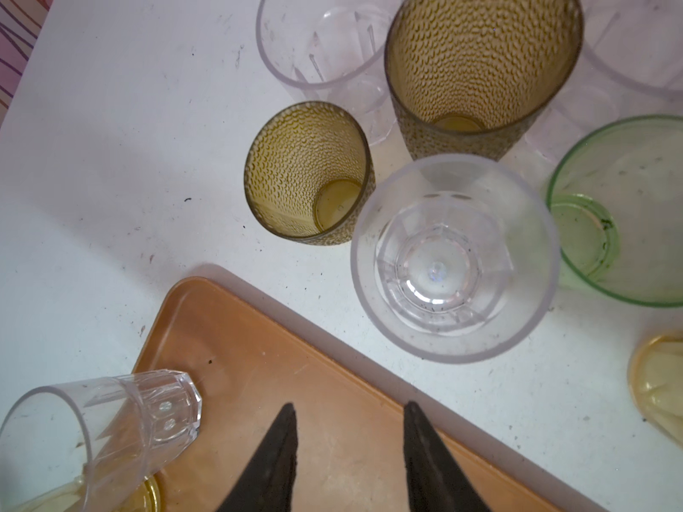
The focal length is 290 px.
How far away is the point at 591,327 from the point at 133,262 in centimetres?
37.7

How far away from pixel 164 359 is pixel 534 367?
0.292 meters

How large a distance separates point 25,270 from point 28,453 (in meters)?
0.231

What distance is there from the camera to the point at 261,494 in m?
0.061

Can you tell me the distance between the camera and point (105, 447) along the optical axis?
0.545ft

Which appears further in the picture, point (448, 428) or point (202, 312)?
point (202, 312)

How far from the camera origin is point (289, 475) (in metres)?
0.085

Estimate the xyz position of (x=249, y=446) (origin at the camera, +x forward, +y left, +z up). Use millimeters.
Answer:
(227, 72, -140)

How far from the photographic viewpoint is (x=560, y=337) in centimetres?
18.1

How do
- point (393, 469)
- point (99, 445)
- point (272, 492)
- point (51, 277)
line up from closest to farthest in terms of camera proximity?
point (272, 492)
point (99, 445)
point (393, 469)
point (51, 277)

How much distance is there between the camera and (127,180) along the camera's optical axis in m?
0.298

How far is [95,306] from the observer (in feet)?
0.958

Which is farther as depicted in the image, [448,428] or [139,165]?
[139,165]

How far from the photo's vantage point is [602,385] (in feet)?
0.566

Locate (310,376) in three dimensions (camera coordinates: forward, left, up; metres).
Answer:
(0.219, 0.023, -0.086)

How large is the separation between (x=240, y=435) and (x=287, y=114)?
0.226 metres

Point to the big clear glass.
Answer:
(452, 257)

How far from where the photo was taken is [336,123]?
0.167 meters
